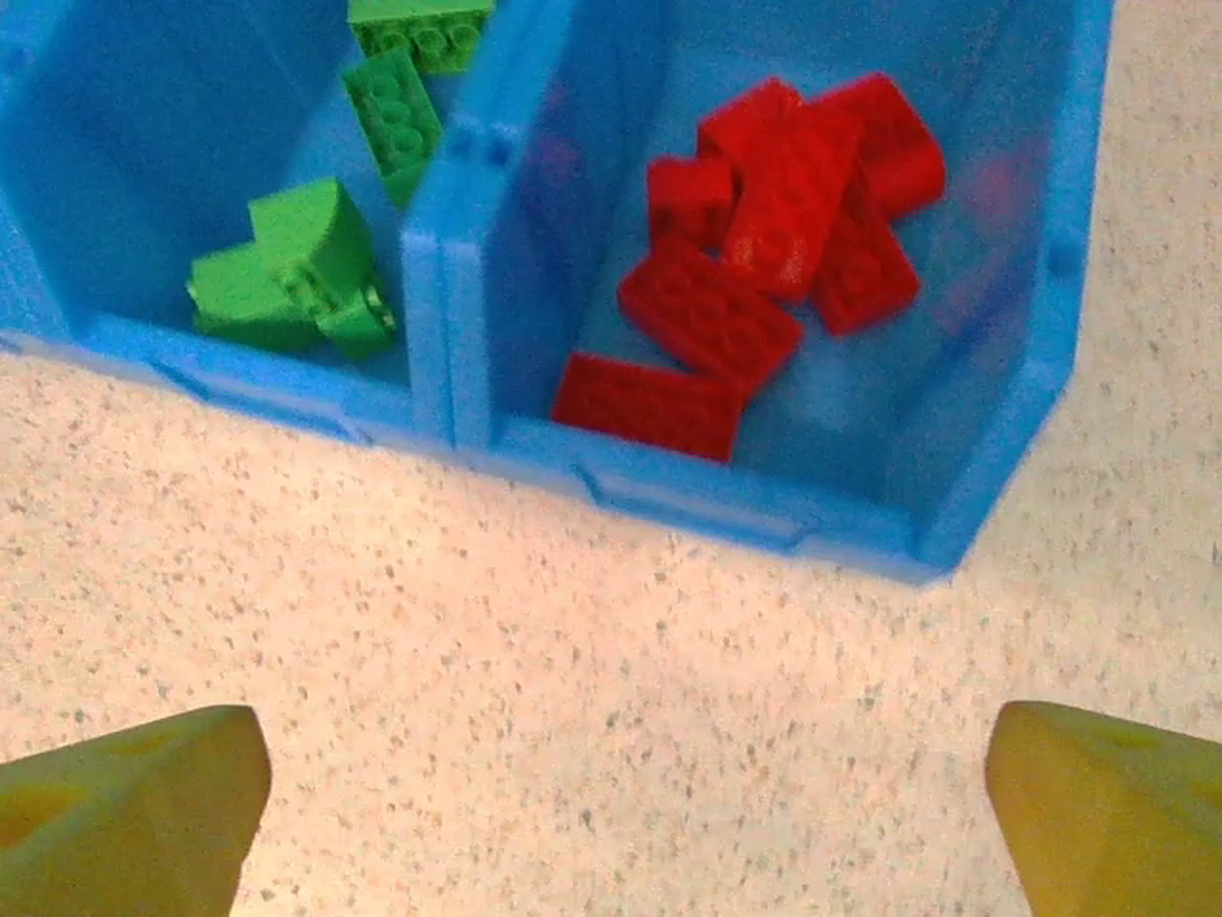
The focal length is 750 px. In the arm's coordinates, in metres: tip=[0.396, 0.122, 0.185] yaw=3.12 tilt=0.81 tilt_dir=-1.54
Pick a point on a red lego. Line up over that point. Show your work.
Red lego: pixel (676, 411)
Where the gripper would land: (651, 739)
Offset right in the picture ≈ 0.012 m
Offset up in the picture ≈ 0.107 m
Picture right, in the arm's axes = (cos(yaw), sin(yaw)) = (cos(3.12), sin(3.12)) = (-1.000, 0.022)
Picture up, in the arm's axes = (-sin(yaw), cos(yaw)) = (-0.022, -1.000)
Move = offset right × picture right + offset up × picture up = 0.012 × (-1.000, 0.022) + 0.107 × (-0.022, -1.000) = (-0.014, -0.107) m
Goal = tip + move = (0.396, 0.122) + (-0.014, -0.107) = (0.382, 0.015) m
Length of the move = √((-0.014)² + (-0.107)²) = 0.108 m
Lined up before the move (within 0.02 m)? 0.108 ≥ 0.02, so no
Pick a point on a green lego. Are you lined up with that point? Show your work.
Green lego: pixel (401, 125)
Where the gripper would land: (651, 739)
Offset right in the picture ≈ -0.098 m
Offset up in the picture ≈ 0.239 m
Picture right, in the arm's axes = (cos(yaw), sin(yaw)) = (cos(3.12), sin(3.12)) = (-1.000, 0.022)
Picture up, in the arm's axes = (-sin(yaw), cos(yaw)) = (-0.022, -1.000)
Move = offset right × picture right + offset up × picture up = -0.098 × (-1.000, 0.022) + 0.239 × (-0.022, -1.000) = (0.093, -0.241) m
Goal = tip + move = (0.396, 0.122) + (0.093, -0.241) = (0.489, -0.119) m
Length of the move = √(0.093² + (-0.241)²) = 0.258 m
Lined up (within 0.02 m)? 0.258 ≥ 0.02, so no
